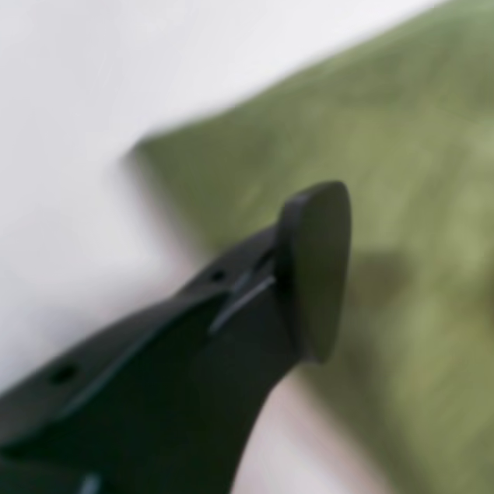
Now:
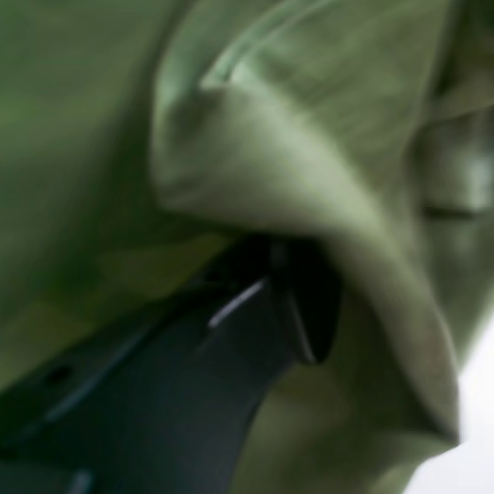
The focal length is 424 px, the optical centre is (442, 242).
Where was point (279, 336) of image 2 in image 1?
on the gripper
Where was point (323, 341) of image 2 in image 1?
on the gripper
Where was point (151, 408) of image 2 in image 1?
on the gripper
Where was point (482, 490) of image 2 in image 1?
out of view
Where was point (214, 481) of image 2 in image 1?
on the gripper
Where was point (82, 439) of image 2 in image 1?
on the gripper
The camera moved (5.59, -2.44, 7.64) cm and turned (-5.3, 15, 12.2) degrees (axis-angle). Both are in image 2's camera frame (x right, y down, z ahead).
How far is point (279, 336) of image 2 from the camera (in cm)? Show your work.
Match in image 1: it moves with the camera, so can't triangulate
Depth ~ 8.8 cm
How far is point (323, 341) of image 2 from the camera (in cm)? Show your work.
Match in image 1: it moves with the camera, so can't triangulate
Depth ~ 9.8 cm
